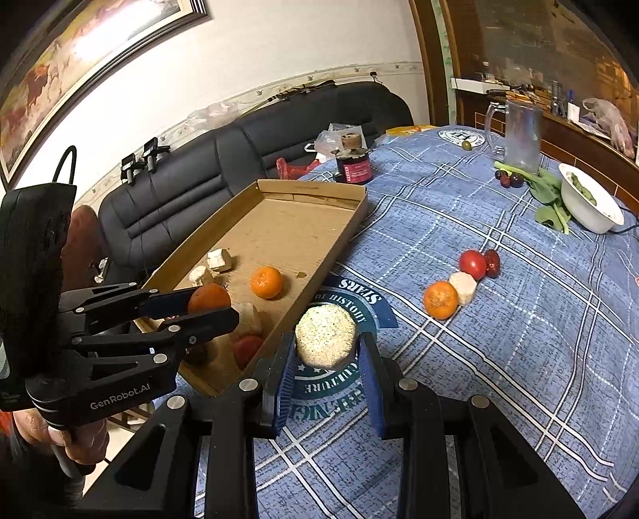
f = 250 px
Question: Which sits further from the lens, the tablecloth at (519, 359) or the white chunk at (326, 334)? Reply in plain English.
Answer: The tablecloth lies farther out.

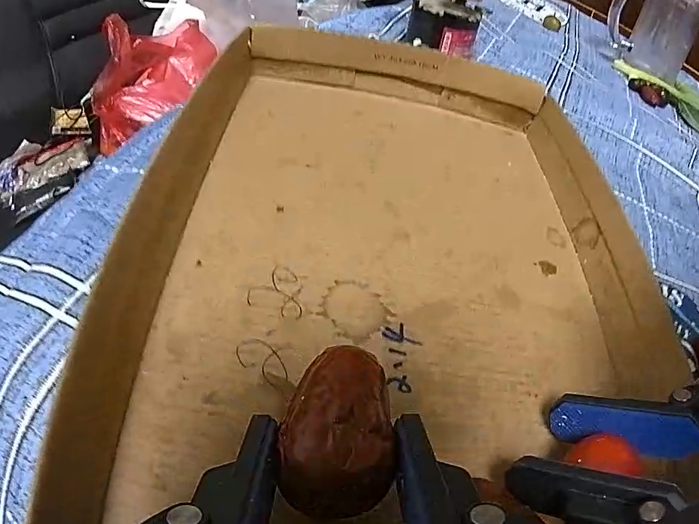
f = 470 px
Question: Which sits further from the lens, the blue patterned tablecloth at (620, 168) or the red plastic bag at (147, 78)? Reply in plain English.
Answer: The red plastic bag lies farther out.

